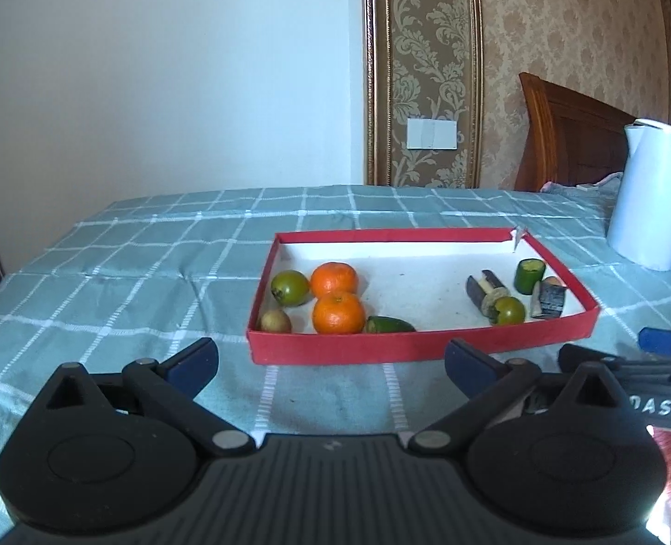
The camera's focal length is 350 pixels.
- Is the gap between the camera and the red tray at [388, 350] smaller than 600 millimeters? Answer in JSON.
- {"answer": true}
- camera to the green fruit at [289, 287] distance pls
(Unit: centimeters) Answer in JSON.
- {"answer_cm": 31.0}
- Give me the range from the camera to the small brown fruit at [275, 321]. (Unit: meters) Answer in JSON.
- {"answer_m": 0.262}
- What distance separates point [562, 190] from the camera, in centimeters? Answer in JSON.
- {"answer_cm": 98.4}
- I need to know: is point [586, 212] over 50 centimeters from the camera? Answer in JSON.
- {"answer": true}
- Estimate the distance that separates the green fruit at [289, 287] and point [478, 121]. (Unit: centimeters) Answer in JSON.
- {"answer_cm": 94.3}
